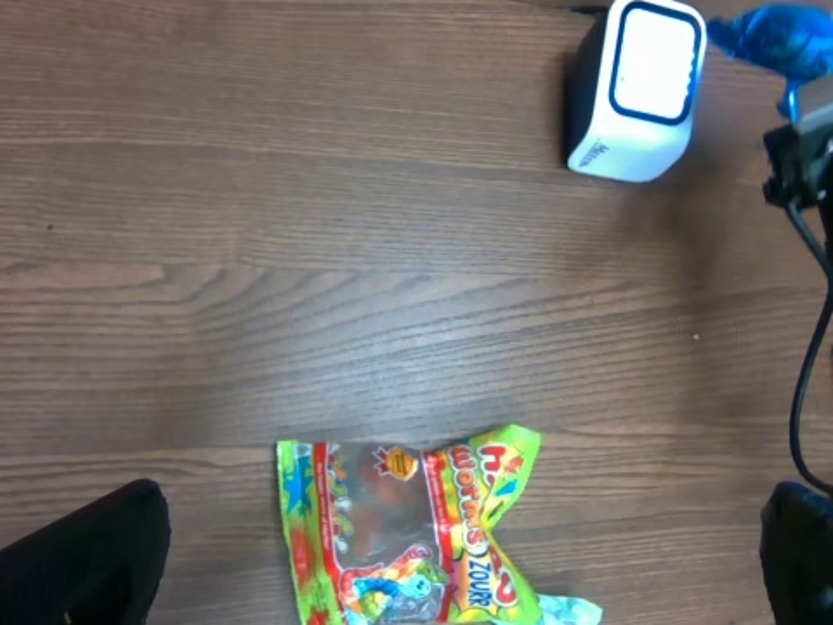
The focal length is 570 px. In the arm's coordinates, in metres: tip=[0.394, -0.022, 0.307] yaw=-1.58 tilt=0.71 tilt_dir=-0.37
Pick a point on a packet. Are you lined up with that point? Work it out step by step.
Packet: at (394, 509)
Going straight down, the gripper lands at: (325, 449)
Offset right in the picture ≈ 0.043 m
Offset up in the picture ≈ -0.037 m
Picture right, in the arm's axes = (cos(yaw), sin(yaw)) = (cos(-1.58), sin(-1.58)) = (-0.009, -1.000)
Picture up, in the arm's axes = (-sin(yaw), cos(yaw)) = (1.000, -0.009)
Move = offset right × picture right + offset up × picture up = 0.043 × (-0.009, -1.000) + (-0.037) × (1.000, -0.009) = (-0.037, -0.043) m
Goal = tip + move = (0.394, -0.022) + (-0.037, -0.043) = (0.357, -0.065) m
Distance to move = √((-0.037)² + (-0.043)²) = 0.057 m
Lined up (within 0.02 m)? 0.057 ≥ 0.02, so no
